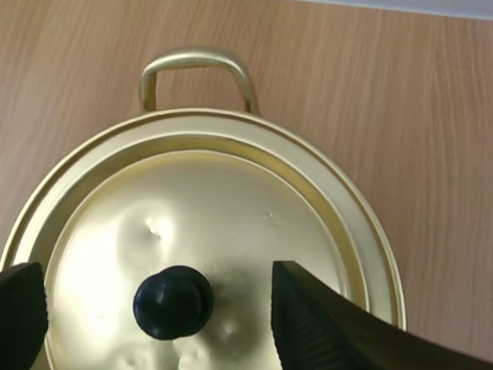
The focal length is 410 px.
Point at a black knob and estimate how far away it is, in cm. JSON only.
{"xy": [172, 303], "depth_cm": 14.3}
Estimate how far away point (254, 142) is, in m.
0.179
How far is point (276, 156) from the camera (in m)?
0.176
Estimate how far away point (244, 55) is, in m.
0.269
